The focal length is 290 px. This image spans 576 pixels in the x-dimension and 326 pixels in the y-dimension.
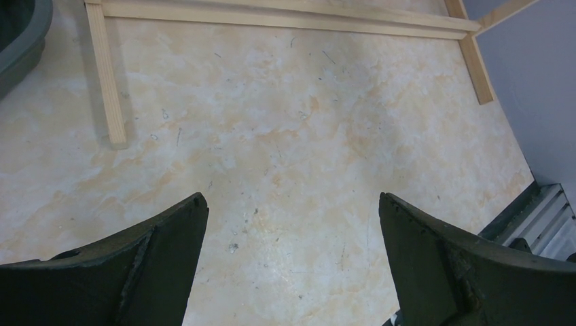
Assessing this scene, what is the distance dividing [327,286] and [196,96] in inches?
9.72

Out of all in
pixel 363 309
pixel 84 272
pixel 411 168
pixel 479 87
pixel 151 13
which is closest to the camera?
pixel 84 272

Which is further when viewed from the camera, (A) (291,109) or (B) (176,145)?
(A) (291,109)

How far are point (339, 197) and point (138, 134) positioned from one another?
0.227m

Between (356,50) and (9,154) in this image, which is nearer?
(9,154)

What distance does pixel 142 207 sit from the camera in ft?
0.847

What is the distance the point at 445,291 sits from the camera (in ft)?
0.277

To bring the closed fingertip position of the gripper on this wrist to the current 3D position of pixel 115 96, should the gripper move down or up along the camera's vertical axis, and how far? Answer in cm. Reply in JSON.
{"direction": "up", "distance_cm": 7.7}

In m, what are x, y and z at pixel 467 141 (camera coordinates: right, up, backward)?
(0.299, 0.037, -0.498)

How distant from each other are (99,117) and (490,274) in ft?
0.972

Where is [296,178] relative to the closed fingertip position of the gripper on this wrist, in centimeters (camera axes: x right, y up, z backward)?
(0.4, 0.1, -18.5)

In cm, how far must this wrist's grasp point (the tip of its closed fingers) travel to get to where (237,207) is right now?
15.9

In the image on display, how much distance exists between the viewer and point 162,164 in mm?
273

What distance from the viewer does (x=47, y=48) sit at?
251mm

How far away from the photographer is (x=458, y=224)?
1.449 feet

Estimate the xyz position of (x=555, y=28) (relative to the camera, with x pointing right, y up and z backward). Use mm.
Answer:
(489, 250, -539)

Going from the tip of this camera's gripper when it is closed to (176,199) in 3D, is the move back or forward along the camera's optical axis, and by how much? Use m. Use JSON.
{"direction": "forward", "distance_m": 0.123}

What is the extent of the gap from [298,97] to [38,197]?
0.877 ft

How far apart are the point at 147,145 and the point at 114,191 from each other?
0.049 m

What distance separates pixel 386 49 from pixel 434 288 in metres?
0.432

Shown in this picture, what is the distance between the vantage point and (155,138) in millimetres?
275

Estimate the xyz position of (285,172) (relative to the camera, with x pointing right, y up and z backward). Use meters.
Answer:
(-0.008, -0.010, -0.329)

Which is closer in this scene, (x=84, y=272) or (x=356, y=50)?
(x=84, y=272)

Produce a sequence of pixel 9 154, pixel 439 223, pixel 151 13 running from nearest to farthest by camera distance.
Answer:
pixel 439 223 → pixel 9 154 → pixel 151 13

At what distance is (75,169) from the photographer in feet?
0.791

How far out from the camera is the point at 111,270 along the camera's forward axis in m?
0.070

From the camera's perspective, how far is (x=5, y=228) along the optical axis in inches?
8.44
